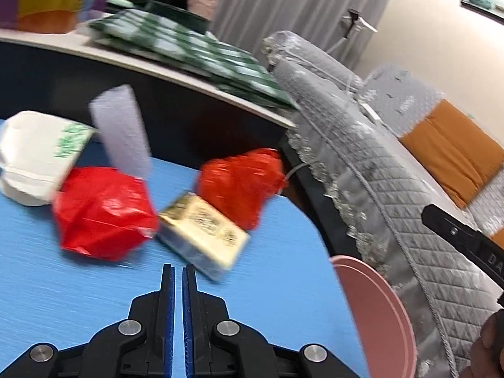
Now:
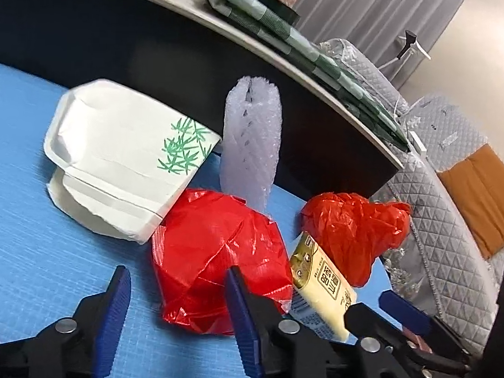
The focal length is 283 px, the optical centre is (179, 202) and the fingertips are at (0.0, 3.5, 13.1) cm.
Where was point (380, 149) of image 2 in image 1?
[257, 113]
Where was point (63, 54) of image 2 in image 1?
[3, 97]
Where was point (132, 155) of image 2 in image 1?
[40, 152]
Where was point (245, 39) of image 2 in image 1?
[117, 59]
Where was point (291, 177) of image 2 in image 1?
[191, 155]
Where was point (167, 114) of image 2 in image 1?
[61, 123]
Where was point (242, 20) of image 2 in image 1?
[119, 45]
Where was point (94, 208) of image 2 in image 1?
[20, 187]
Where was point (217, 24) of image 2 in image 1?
[96, 54]
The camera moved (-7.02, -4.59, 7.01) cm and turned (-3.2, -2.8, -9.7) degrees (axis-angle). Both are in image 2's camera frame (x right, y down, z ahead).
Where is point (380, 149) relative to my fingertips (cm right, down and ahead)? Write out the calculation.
Same point in image 1: (257, 113)
Lens distortion: too large to triangulate
Depth by eye ≈ 21.4 cm
Right of the camera ≈ 19.1 cm
Down from the camera ≈ -5.0 cm
Offset = (right, down, depth) − fingertips = (19.1, -5.0, 21.4) − (0.0, 3.5, 13.1) = (19.1, -8.5, 8.3) cm
Would the fingertips close on that exact spot? no
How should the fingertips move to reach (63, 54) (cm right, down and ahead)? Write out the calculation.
Same point in image 1: (3, 97)
Lens distortion: too large to triangulate
Depth by eye ≈ 19.1 cm
Right of the camera ≈ -9.3 cm
Down from the camera ≈ -11.9 cm
Offset = (right, down, depth) − fingertips = (-9.3, -11.9, 19.1) − (0.0, 3.5, 13.1) = (-9.3, -15.4, 6.0) cm
Would the fingertips close on that exact spot? no
